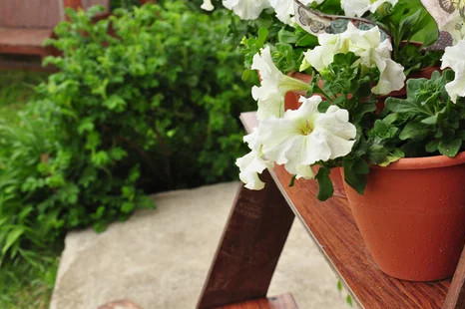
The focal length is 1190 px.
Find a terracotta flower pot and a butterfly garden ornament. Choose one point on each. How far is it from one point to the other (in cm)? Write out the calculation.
Terracotta flower pot: pixel (423, 209), depth ≈ 137.0 cm
Butterfly garden ornament: pixel (331, 22), depth ≈ 150.7 cm
Offset in the image plane ≈ 24.9 cm
Depth offset = 150.7 - 137.0 = 13.7 cm
Straight-line distance = sqrt(offset in the image plane^2 + depth offset^2) = sqrt(24.9^2 + 13.7^2) = 28.4 cm
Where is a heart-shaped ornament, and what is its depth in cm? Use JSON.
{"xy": [457, 4], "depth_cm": 147.1}
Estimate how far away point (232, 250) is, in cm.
213.0
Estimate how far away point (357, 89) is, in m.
1.41
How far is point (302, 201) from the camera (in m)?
1.64
